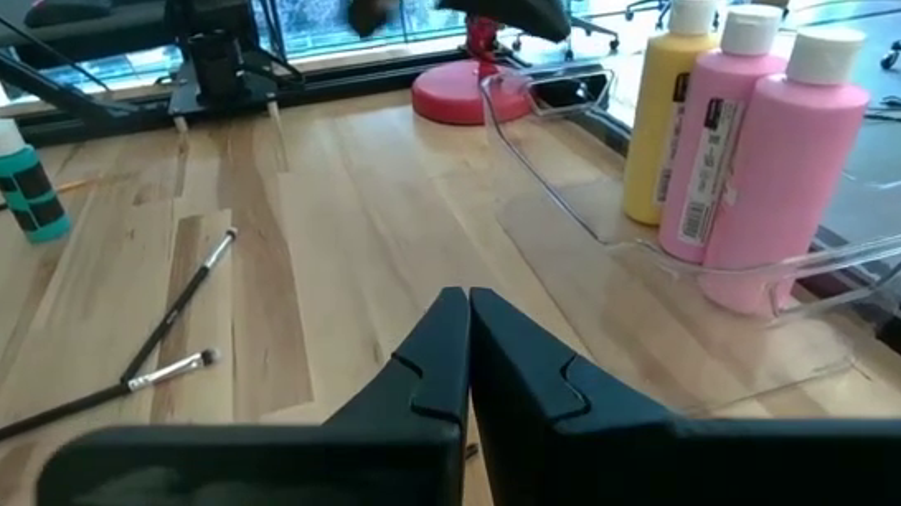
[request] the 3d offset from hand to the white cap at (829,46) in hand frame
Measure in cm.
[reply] Go 18.0 cm to the right, 4.2 cm up and 16.5 cm forward.
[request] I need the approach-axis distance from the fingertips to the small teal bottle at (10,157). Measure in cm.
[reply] 29.8 cm in the pointing direction.
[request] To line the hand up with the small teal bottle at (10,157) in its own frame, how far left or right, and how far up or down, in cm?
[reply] To line the gripper up with the small teal bottle at (10,157) in its own frame, it should move 32.7 cm to the left and 4.6 cm down.
